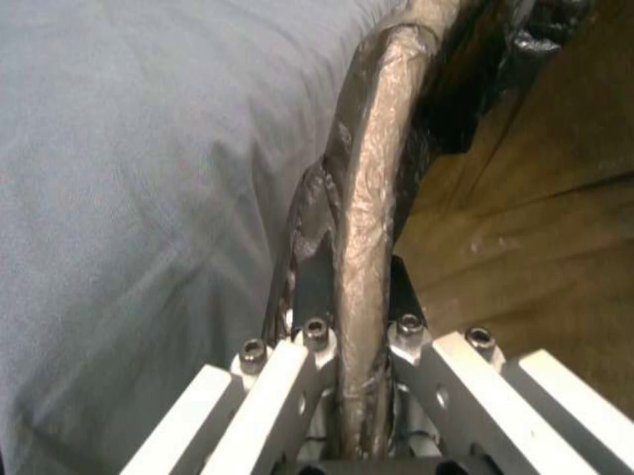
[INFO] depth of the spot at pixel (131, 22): 8.2 inches
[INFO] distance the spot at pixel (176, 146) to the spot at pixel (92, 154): 1.3 inches
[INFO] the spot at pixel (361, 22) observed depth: 11.1 inches
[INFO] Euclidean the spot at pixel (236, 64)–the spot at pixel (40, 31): 4.3 inches
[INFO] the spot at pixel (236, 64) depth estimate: 7.9 inches
